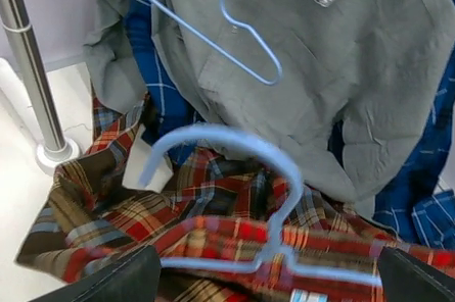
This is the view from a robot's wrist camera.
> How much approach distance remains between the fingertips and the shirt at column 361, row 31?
0.363 m
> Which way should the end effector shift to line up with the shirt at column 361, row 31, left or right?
right
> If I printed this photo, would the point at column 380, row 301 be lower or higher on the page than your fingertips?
lower
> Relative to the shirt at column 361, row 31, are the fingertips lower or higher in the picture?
lower
